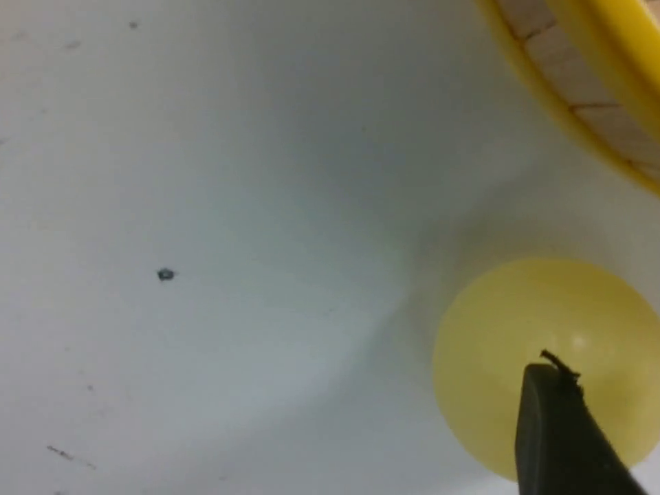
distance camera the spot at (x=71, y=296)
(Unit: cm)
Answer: 17.0 cm.
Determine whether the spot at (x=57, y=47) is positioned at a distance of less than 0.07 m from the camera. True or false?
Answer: False.
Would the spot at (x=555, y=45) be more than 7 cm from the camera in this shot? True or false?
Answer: True.
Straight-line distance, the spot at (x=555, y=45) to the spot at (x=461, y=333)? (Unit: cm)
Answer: 7.5 cm.
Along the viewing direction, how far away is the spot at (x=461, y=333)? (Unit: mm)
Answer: 159 mm.
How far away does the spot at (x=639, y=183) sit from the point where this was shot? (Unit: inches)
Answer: 5.8 in.
